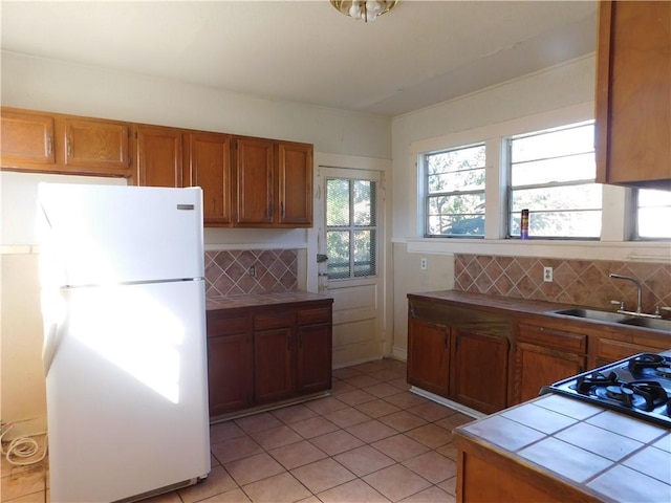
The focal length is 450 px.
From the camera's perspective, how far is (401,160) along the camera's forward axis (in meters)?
4.72

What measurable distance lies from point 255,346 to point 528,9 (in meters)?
2.81

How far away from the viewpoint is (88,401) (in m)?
2.20

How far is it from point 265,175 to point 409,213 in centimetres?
167

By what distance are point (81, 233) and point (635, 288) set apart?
128 inches

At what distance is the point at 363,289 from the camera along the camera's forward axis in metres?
4.69

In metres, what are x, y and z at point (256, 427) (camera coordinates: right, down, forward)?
(-0.57, 1.28, 3.24)

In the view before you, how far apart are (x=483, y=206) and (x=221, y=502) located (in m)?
3.03

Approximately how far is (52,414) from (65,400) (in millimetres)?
81

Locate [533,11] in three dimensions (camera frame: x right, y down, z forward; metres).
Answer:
(1.08, -1.31, 2.43)

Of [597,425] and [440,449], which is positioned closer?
[597,425]

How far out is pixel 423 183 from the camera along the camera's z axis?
14.9 ft

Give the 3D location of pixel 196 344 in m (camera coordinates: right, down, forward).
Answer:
(-0.76, 0.51, 2.44)

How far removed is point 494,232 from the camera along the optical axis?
3756mm

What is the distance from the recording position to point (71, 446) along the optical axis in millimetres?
2162

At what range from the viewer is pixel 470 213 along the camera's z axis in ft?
13.4

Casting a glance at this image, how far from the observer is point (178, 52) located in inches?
117

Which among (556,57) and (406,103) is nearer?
(556,57)

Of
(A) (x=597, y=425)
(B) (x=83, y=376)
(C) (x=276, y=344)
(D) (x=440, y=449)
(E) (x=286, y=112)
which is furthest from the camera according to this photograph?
(E) (x=286, y=112)

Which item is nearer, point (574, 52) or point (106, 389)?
point (106, 389)

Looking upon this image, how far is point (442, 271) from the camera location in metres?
4.24

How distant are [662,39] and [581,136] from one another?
271 centimetres

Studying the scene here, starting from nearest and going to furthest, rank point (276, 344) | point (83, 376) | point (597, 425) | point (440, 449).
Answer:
point (597, 425), point (83, 376), point (440, 449), point (276, 344)
